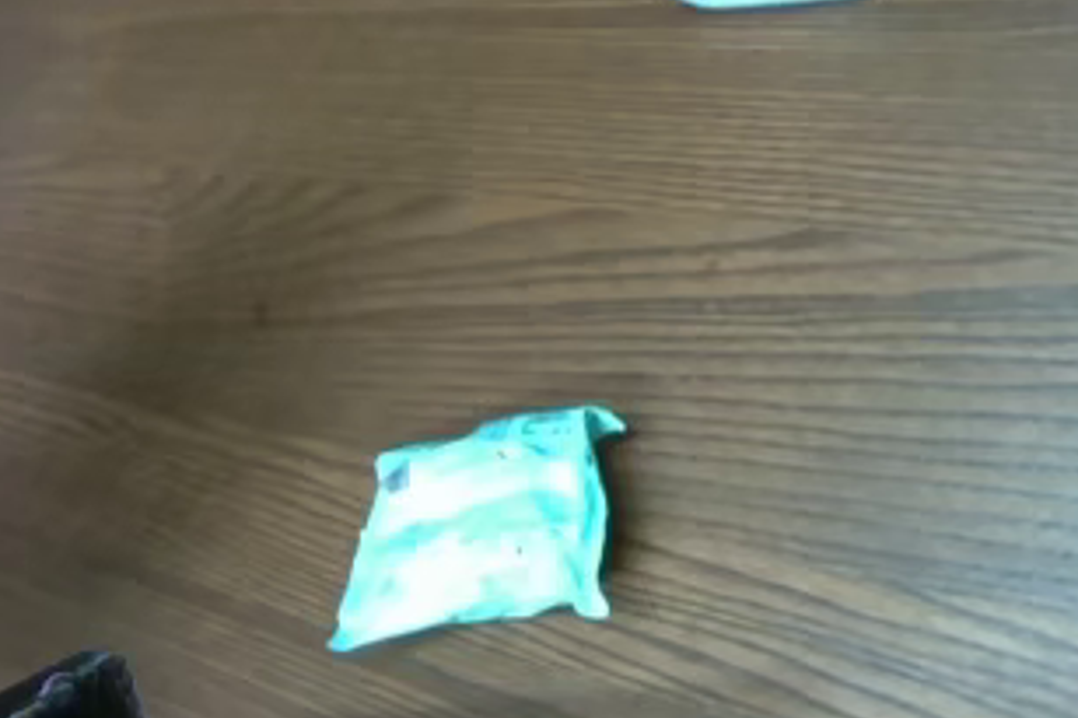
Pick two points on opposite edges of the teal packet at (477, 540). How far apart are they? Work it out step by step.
Real span ≈ 6.7 cm
Opposite edges: (465, 439), (488, 619)
Apparent span = sqrt((488 - 465)^2 + (619 - 439)^2) = 181 px
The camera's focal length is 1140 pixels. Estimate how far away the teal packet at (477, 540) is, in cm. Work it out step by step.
Depth = focal length * real span / apparent span = 1140 * 6.7 / 181 = 42.2 cm
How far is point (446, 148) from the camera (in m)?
0.518
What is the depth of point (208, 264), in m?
0.561
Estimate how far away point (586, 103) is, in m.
0.491
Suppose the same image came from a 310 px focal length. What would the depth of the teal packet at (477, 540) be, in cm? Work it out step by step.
Depth = focal length * real span / apparent span = 310 * 6.7 / 181 = 11.5 cm
